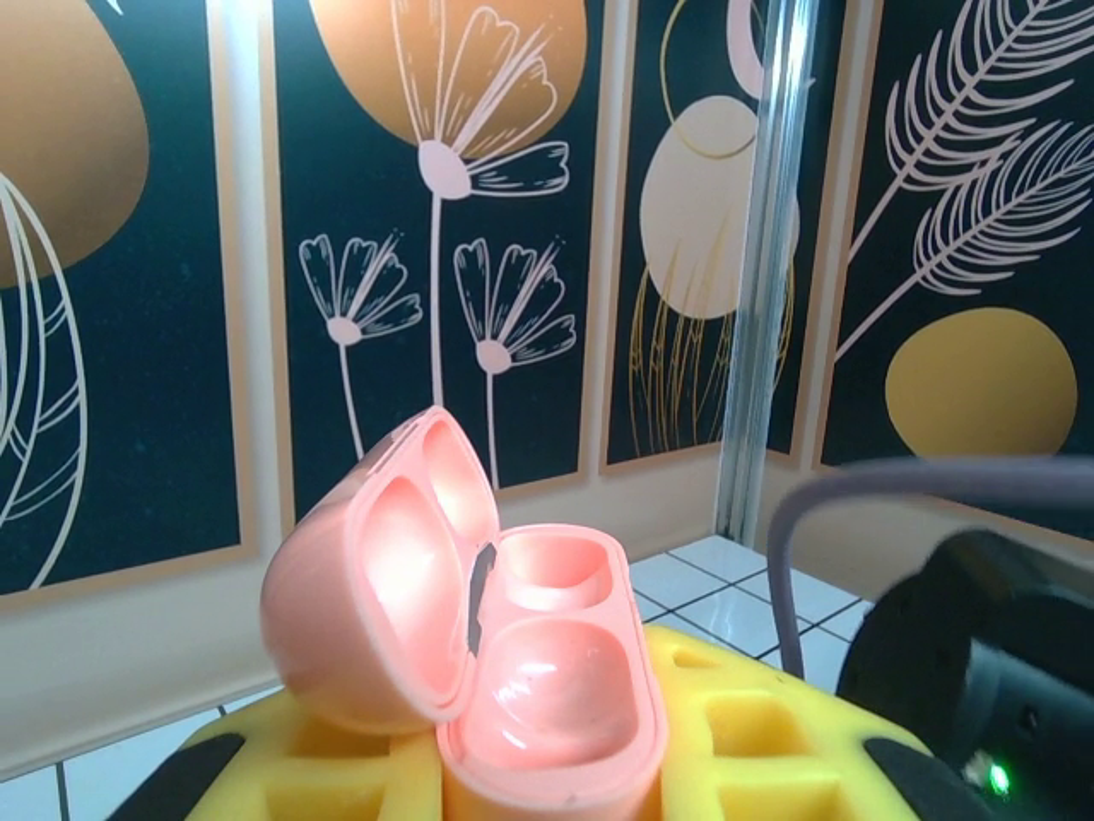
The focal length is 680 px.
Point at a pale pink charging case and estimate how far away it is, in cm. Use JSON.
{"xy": [549, 717], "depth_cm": 6.9}
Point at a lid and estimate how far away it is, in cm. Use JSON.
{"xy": [400, 645], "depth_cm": 5.9}
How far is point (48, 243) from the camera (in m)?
0.418
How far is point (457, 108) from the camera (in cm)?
56.7
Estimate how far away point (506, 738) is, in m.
0.066
